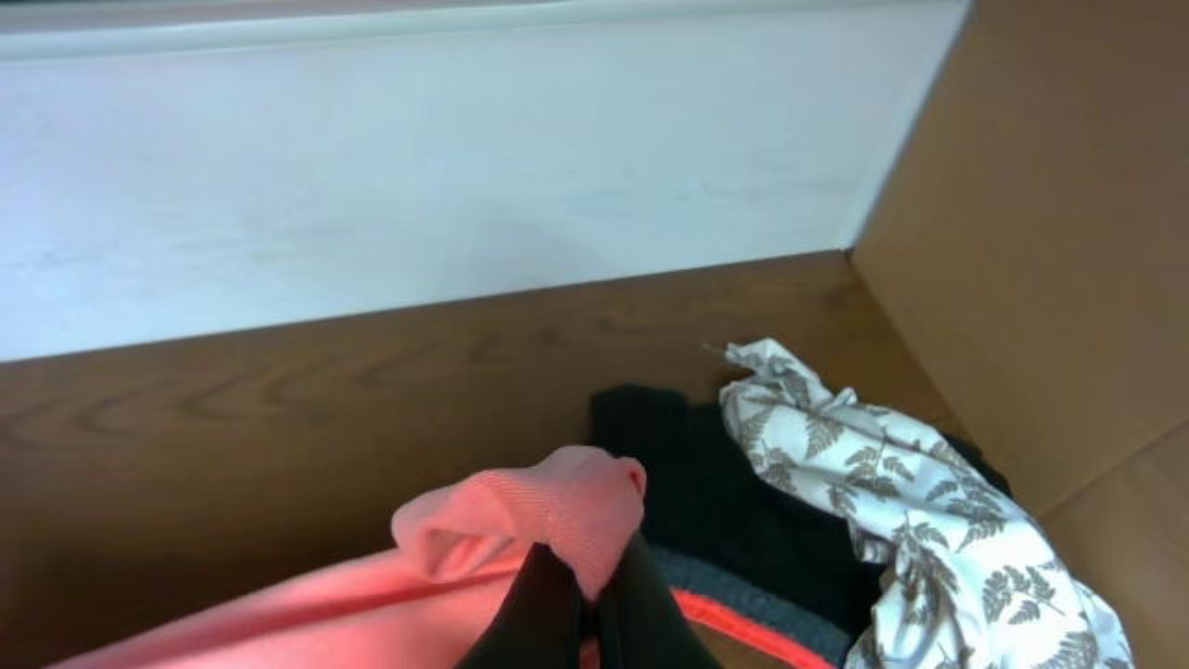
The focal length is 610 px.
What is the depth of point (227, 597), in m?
0.56
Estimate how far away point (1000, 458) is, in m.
0.66
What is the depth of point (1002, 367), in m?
0.64
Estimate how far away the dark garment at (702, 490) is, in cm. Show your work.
Real span ≈ 34.7 cm
Edges: (597, 396), (859, 632)
Span in the image = √((859 − 597)² + (632 − 396)²) = 353 px
Distance from the camera = focal length × real span ÷ span in the image = 610 × 34.7 ÷ 353 = 60.0 cm
